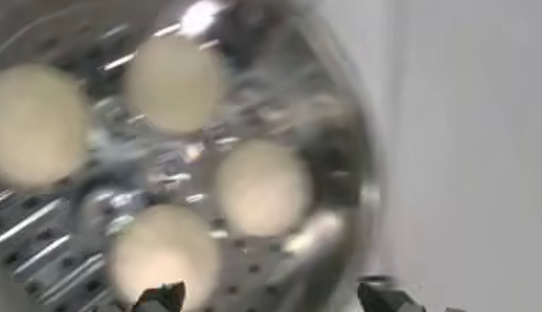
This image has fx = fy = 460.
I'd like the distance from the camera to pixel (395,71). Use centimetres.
Close to 61 centimetres.
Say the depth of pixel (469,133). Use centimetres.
I'd estimate 58 centimetres.
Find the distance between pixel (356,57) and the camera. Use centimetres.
Roughly 59 centimetres from the viewpoint.
